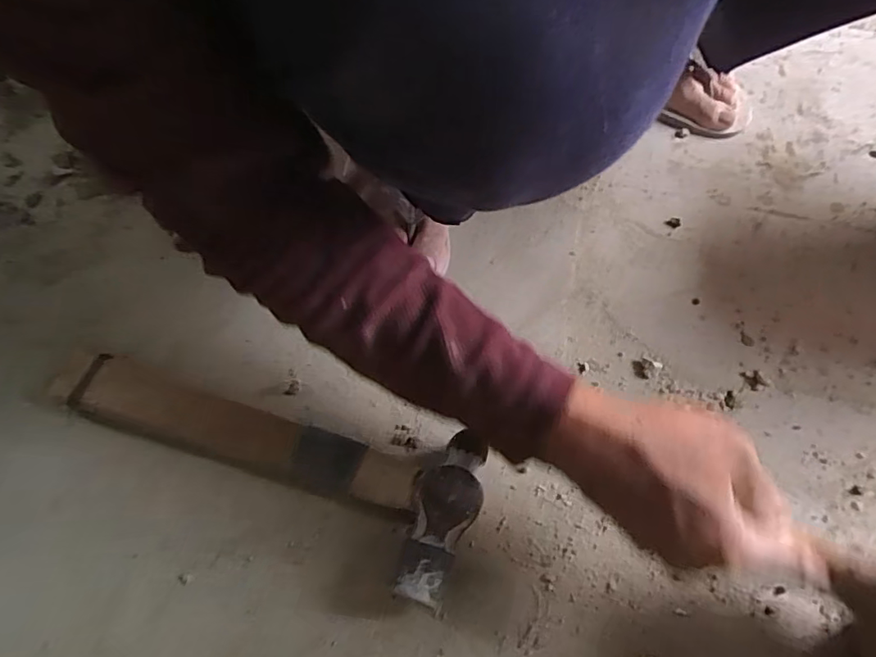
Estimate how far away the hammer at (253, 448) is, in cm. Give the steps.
Edges: (74, 358), (451, 569)
Real size parallel to the image plane ≈ 28.9 cm
Size in the image = √((451 - 74)² + (569 - 358)²) = 432 px
Focal length ≈ 540 px
Depth = focal length · real size / size in the image = 540 · 28.9 / 432 = 36.1 cm
